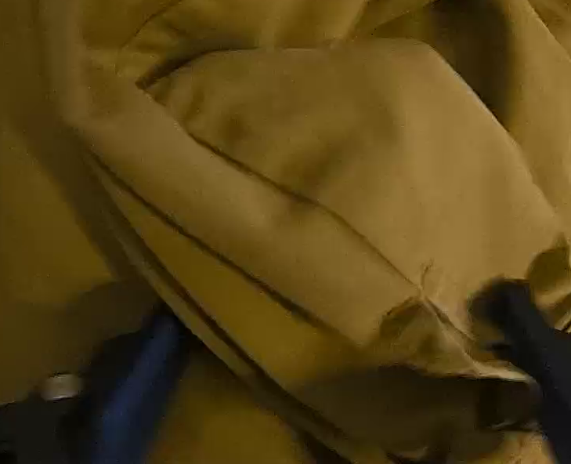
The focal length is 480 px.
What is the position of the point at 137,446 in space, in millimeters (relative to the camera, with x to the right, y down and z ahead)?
(-29, 41, 83)

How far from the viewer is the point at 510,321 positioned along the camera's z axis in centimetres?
9.3

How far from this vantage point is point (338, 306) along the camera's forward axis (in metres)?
0.091

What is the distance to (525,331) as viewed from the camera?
8.8cm

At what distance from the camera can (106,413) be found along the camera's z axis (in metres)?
0.076

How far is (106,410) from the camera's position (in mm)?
77

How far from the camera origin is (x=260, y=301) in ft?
0.311

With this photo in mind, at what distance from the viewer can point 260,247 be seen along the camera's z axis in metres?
0.090

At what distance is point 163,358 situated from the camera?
95mm

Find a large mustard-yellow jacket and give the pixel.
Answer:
(264,64)
